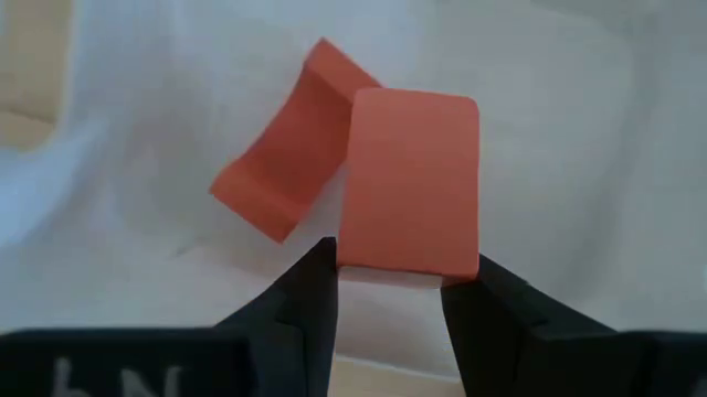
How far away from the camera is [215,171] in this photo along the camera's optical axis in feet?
0.48

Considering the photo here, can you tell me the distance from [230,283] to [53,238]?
0.246 ft

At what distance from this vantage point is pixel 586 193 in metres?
0.16

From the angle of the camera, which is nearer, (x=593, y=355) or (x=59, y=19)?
(x=593, y=355)

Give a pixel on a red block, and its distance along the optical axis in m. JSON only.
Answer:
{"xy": [411, 182], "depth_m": 0.084}

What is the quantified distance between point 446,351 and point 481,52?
12.9 centimetres

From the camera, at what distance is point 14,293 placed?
14.8 centimetres

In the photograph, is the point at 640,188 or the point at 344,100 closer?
the point at 344,100

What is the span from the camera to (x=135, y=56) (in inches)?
5.38

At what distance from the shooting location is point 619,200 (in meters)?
0.16

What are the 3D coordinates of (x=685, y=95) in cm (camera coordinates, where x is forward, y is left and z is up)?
(15.7, -14.8, 4.6)

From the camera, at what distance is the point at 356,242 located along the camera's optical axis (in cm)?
7.9

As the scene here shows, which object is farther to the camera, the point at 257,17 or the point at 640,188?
the point at 640,188

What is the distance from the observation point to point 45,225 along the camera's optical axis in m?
0.14

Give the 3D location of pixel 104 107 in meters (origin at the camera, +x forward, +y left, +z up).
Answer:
(0.138, 0.098, 0.035)

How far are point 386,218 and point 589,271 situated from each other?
128 mm

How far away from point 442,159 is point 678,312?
16.3 cm

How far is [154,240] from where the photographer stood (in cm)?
14.7
